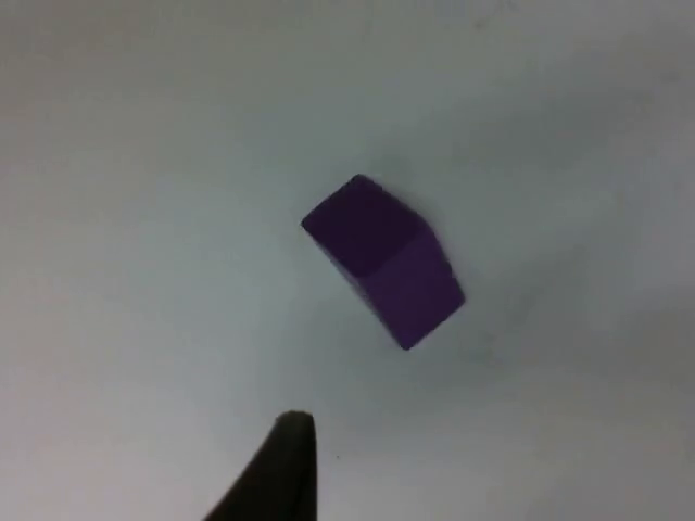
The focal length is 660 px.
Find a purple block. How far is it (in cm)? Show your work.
Location: (380, 243)
Opposite edges: (337, 191), (443, 320)
Apparent span = sqrt((443 - 337)^2 + (320 - 191)^2) = 167 px
Physical span ≈ 5.9 cm
Distance from the camera = focal length * physical span / apparent span = 660 * 5.9 / 167 = 23.3 cm
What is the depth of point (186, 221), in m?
0.226
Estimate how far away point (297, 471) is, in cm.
9.1
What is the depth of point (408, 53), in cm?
24.5
